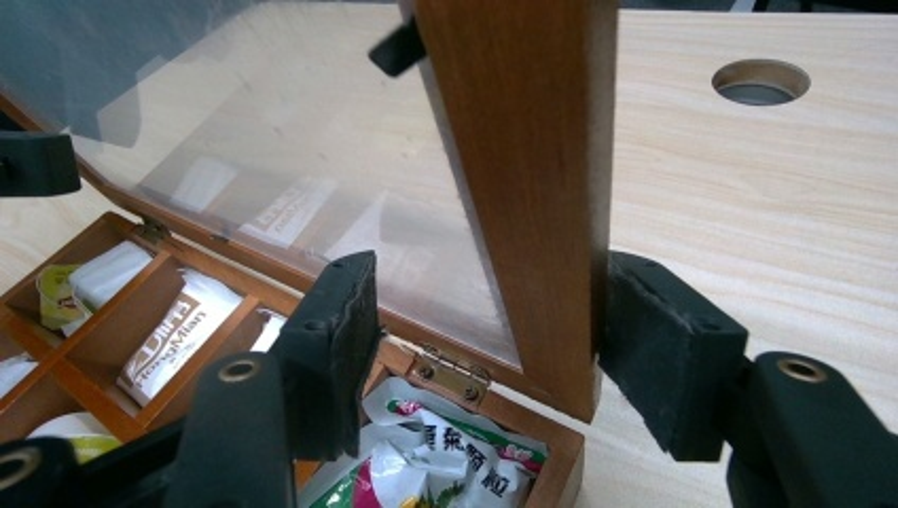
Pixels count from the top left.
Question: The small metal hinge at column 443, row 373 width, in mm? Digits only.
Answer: 12

